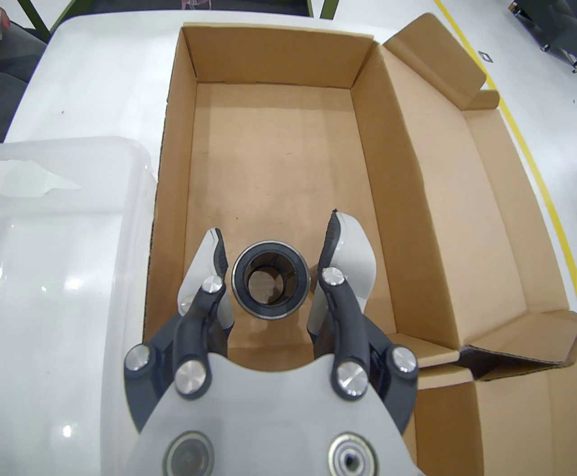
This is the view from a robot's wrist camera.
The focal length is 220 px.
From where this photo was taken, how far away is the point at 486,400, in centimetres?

That's 13.6 cm.

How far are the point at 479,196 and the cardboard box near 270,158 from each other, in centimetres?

25.5 cm

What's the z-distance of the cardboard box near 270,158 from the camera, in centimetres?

Close to 24.8 cm.

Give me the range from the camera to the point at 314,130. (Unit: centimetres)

Close to 26.5 cm.

